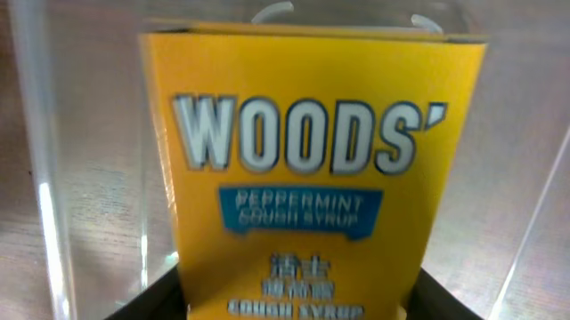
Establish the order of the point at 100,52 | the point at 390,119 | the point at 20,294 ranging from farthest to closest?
the point at 20,294, the point at 100,52, the point at 390,119

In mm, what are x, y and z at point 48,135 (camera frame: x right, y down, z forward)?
(-154, -15, 188)

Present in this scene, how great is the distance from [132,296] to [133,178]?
0.310ft

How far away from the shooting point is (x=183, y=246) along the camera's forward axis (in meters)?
0.066

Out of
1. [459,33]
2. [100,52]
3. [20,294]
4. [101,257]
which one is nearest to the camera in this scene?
[459,33]

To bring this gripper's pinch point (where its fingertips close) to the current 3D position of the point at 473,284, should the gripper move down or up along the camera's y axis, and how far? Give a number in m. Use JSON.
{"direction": "down", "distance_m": 0.036}

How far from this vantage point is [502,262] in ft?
0.508

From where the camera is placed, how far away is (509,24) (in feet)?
0.416

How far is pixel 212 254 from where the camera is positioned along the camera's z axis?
2.61 inches

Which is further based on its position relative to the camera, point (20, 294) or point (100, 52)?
point (20, 294)

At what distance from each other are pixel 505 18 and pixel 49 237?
1.011 ft

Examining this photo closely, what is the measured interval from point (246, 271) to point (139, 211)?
5.90 inches

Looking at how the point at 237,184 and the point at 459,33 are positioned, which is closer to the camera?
the point at 237,184

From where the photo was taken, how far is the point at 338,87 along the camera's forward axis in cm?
5.5

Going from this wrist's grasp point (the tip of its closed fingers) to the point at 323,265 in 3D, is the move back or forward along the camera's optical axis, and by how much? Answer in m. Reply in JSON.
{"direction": "back", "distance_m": 0.028}

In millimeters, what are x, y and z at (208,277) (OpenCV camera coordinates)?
(-17, 28, 68)

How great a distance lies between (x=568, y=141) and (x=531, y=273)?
72 mm

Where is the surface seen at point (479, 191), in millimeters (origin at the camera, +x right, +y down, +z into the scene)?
(101, 17, 147)

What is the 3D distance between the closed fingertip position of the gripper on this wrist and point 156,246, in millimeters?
134

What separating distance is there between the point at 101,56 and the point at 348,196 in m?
0.174

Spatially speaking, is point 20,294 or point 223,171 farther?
point 20,294

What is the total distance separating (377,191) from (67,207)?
0.223 metres

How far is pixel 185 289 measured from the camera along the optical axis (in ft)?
0.225

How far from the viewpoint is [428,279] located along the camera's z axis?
0.070 meters

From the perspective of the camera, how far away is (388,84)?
0.054m

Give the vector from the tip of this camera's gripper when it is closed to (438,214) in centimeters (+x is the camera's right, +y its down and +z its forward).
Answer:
(8.4, -0.5, 5.9)

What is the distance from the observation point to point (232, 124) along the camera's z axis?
0.058 metres
